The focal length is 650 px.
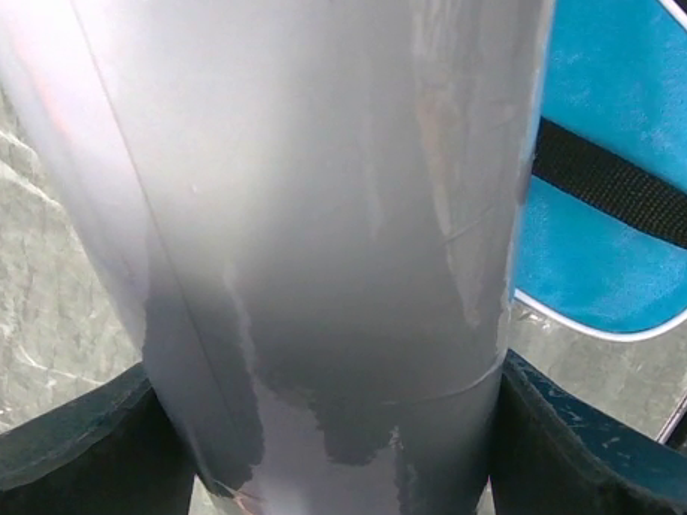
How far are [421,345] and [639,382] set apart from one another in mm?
212

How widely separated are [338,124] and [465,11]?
0.016 m

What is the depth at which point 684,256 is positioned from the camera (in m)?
0.223

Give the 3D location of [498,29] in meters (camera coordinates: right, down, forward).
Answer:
(0.016, -0.023, 0.065)

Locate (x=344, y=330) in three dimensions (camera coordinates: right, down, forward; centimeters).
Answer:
(0.0, 0.9, 8.0)

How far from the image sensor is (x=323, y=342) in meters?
0.081

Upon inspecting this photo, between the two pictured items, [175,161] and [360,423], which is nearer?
[175,161]

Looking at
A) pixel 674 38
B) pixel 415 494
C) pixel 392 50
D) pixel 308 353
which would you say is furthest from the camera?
pixel 674 38

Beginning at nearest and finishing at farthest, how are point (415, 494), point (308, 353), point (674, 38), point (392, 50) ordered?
point (392, 50), point (308, 353), point (415, 494), point (674, 38)

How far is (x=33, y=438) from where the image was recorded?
0.088 meters

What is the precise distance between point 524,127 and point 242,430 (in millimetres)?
58

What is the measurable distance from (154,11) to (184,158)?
0.58 inches

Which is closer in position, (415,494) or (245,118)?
(245,118)

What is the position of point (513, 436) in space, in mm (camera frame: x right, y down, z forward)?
(30, 31, 111)

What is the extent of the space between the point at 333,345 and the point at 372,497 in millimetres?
36

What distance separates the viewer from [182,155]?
67mm

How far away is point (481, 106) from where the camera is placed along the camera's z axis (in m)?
0.069

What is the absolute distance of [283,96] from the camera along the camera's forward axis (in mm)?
62

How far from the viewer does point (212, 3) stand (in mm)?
57

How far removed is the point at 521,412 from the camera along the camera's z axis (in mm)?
105

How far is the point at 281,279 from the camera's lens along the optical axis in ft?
0.246

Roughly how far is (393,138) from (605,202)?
0.572ft

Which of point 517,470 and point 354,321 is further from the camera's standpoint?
point 517,470
